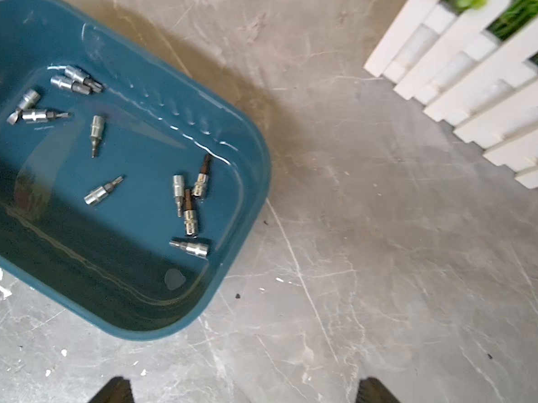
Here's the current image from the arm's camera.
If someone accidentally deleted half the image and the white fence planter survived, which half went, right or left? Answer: left
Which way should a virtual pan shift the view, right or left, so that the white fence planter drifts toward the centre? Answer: right
